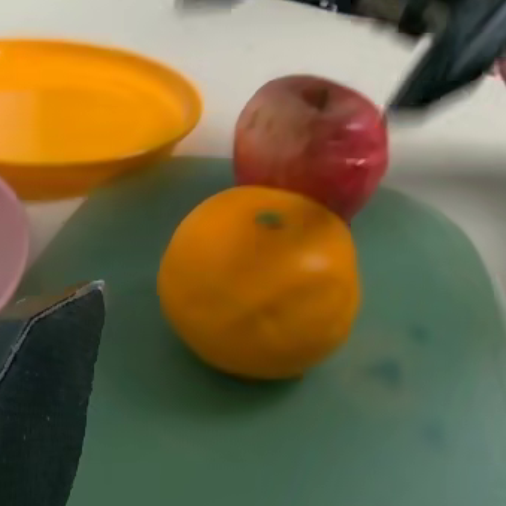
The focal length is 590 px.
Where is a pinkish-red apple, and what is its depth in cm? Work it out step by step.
Position in the image: (311, 144)
Edge pixels: (240, 117), (385, 166)
Span in the image = sqrt((385 - 240)**2 + (166 - 117)**2) = 153 px
Actual span ~ 7.4 cm
Distance from the camera = focal length * actual span / span in the image = 590 * 7.4 / 153 = 28.5 cm
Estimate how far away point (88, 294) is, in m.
0.094
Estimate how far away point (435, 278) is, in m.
0.288
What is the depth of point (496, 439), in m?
0.214
